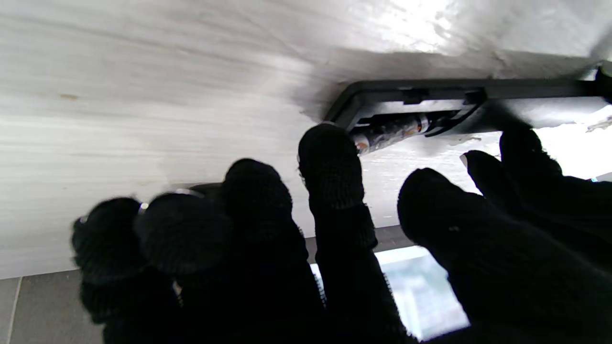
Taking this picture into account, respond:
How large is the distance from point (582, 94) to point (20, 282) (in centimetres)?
51.0

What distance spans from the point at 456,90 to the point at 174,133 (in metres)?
0.115

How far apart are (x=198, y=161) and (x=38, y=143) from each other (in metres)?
0.057

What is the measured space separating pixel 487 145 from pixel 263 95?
0.628 feet

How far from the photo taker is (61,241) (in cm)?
20.1

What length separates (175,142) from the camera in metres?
0.109

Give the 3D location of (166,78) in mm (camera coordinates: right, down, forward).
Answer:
(-41, -28, 78)

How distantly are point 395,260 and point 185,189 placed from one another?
0.529 m

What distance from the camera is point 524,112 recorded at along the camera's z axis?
0.125 meters

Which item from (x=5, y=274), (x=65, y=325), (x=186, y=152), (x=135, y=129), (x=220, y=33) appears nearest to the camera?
(x=220, y=33)

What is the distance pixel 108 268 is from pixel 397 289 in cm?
58.1

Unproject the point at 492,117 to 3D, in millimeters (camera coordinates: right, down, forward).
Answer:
(90, -26, 123)

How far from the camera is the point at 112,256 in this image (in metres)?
0.065

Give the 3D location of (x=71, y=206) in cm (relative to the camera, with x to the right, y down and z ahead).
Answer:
(-13.0, 1.9, 14.5)

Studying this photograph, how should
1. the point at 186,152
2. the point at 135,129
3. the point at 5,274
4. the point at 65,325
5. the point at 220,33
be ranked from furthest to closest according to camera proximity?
the point at 65,325, the point at 5,274, the point at 186,152, the point at 135,129, the point at 220,33

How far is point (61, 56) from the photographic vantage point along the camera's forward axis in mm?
64

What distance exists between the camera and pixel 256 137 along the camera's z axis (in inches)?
4.73

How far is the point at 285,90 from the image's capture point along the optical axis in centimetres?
9.4

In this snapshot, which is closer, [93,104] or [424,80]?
[93,104]

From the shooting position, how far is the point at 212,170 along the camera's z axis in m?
0.141

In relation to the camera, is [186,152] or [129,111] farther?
[186,152]

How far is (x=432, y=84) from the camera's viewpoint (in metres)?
0.104

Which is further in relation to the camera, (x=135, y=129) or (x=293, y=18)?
(x=135, y=129)
